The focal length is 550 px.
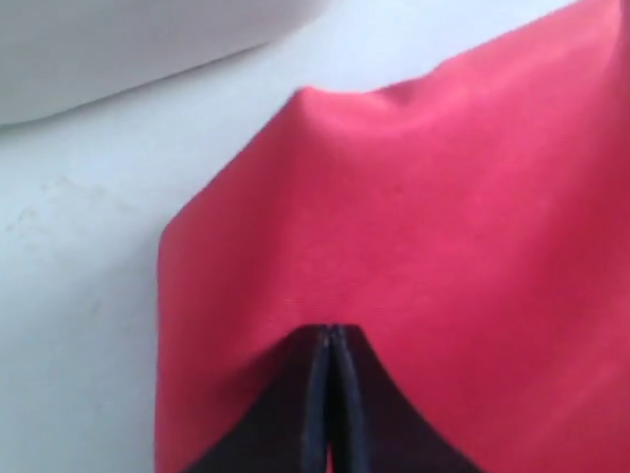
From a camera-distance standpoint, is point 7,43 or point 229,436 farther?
point 7,43

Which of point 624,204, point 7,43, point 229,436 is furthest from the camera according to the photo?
point 624,204

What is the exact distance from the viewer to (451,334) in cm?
14.6

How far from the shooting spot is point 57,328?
157 mm

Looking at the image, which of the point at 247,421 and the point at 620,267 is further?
the point at 620,267

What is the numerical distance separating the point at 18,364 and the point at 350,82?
0.412 ft

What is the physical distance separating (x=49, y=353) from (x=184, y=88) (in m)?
0.085

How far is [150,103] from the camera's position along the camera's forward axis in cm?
16.9

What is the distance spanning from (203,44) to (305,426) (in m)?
0.115

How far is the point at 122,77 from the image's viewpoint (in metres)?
0.155

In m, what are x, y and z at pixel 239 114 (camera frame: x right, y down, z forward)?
(-0.023, -0.038, 0.171)

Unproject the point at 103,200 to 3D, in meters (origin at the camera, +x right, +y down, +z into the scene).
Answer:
(-0.061, -0.010, 0.163)

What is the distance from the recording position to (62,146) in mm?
164

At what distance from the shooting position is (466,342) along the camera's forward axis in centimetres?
14.7

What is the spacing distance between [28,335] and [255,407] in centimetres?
10.0

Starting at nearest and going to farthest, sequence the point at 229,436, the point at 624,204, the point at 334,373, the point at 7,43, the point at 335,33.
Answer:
the point at 229,436
the point at 334,373
the point at 7,43
the point at 624,204
the point at 335,33

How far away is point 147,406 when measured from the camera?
156 millimetres

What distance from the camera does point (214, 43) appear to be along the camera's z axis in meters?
0.157

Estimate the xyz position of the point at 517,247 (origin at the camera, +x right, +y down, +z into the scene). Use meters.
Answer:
(0.054, 0.003, 0.148)

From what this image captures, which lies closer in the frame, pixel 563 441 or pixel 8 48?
pixel 8 48

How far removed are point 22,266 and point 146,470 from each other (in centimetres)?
6.5

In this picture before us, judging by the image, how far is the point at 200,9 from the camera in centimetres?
13.6
